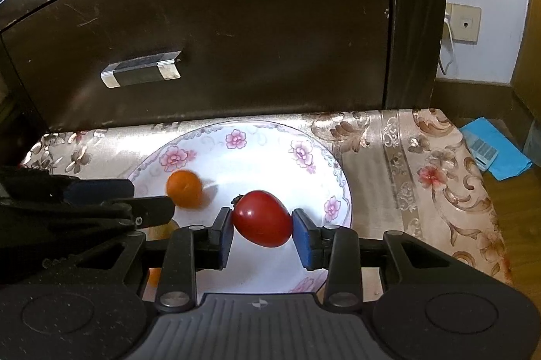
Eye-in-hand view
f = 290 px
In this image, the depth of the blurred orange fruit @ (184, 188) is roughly 22.2 centimetres.
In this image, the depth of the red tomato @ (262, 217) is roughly 13.7 centimetres.
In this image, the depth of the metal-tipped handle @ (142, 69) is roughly 24.5 centimetres.
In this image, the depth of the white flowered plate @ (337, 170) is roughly 19.3 centimetres.
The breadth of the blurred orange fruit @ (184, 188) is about 3.1 centimetres.
